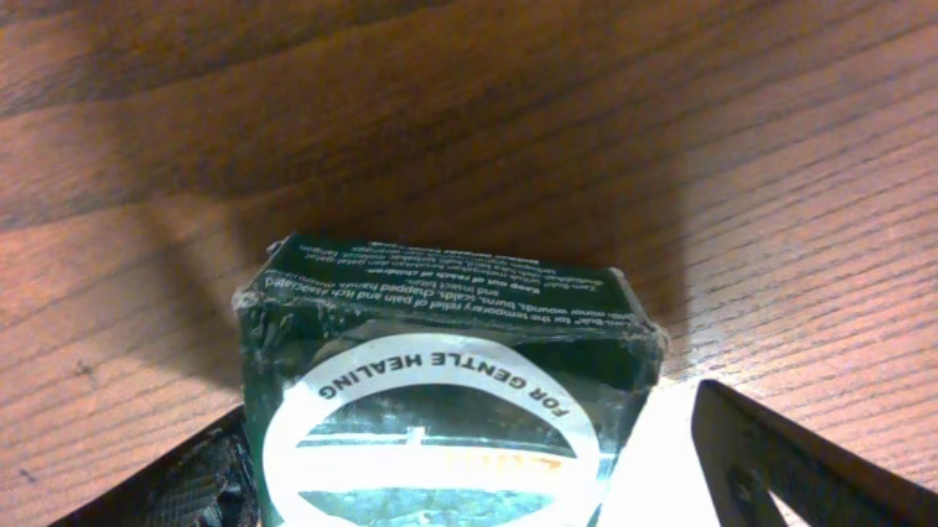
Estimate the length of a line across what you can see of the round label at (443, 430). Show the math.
Physical size ~ 5.0 cm
Edge pixels: (267, 430), (594, 430)
Size in the image = 594 - 267 = 327 px
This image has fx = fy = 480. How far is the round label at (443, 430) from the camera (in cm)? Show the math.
Distance = focal length * physical size / size in the image = 480 * 5.0 / 327 = 7.3 cm
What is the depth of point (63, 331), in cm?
9.6
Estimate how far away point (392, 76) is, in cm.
7.8
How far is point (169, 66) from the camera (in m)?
0.076
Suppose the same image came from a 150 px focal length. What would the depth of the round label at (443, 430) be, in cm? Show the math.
Distance = focal length * physical size / size in the image = 150 * 5.0 / 327 = 2.3 cm
